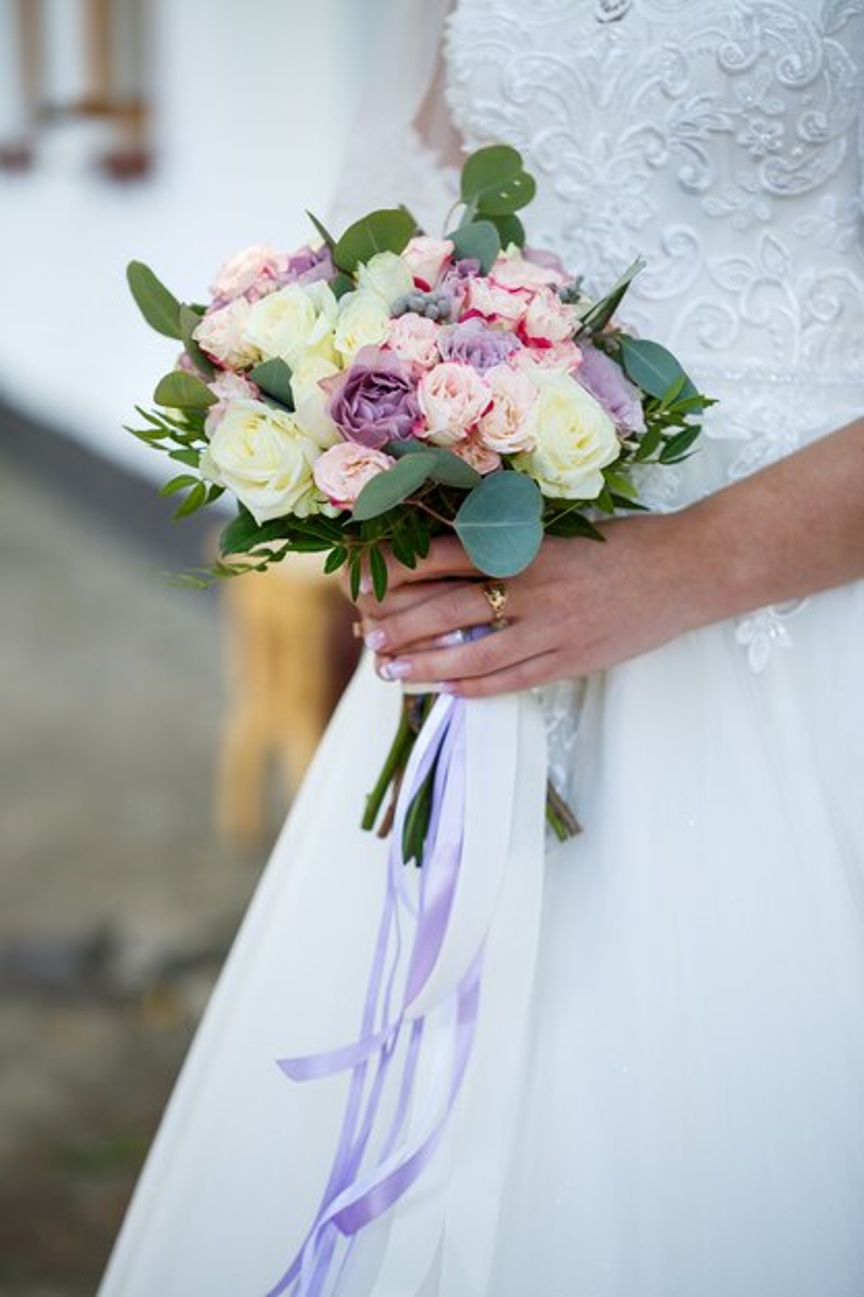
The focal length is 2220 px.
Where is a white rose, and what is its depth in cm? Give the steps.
Position in the image: (568, 438)
Opposite edges: (554, 369), (577, 498)
Size in pixels = sqrt((577 - 554)^2 + (498 - 369)^2) = 131 px
Real size ≈ 6.5 cm
Distance from the camera = focal length * real size / size in pixels = 2220 * 6.5 / 131 = 110.2 cm
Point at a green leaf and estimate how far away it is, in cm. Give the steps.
Position in the image: (502, 523)
Opposite edges: (492, 574), (510, 471)
Size in pixels = sqrt((510 - 492)^2 + (574 - 471)^2) = 105 px
Real size ≈ 5.3 cm
Distance from the camera = focal length * real size / size in pixels = 2220 * 5.3 / 105 = 112.1 cm
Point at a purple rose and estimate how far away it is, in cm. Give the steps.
Position in the image: (373, 398)
Opposite edges: (363, 347), (384, 444)
Size in pixels = sqrt((384 - 363)^2 + (444 - 347)^2) = 99 px
Real size ≈ 5.0 cm
Distance from the camera = focal length * real size / size in pixels = 2220 * 5.0 / 99 = 112.1 cm
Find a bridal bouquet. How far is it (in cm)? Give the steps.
Position in the image: (394, 469)
Opposite edges: (320, 1289), (477, 154)
Size in pixels = sqrt((477 - 320)^2 + (1289 - 154)^2) = 1146 px
Real size ≈ 59.3 cm
Distance from the camera = focal length * real size / size in pixels = 2220 * 59.3 / 1146 = 114.9 cm
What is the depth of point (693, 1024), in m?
1.225
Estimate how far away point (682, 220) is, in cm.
127.0
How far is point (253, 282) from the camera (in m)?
1.196
